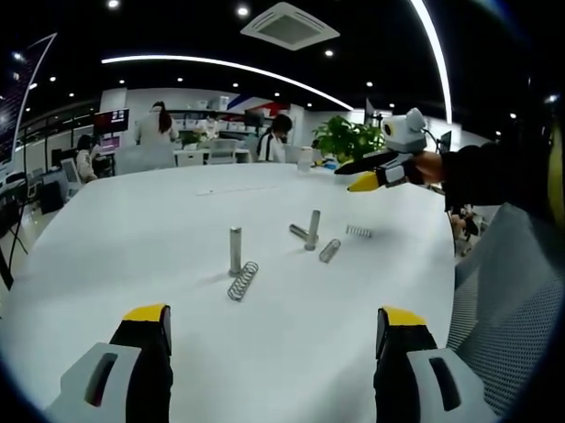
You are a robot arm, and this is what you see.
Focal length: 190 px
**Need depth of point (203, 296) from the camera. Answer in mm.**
roughly 169 millimeters

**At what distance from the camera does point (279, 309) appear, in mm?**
roughly 167 millimeters

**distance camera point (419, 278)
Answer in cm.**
roughly 22.1 centimeters

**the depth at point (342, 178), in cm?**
roughly 90.8 centimeters

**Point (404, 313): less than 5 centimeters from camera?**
nope

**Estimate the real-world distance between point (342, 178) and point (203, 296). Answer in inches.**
roughly 34.0 inches

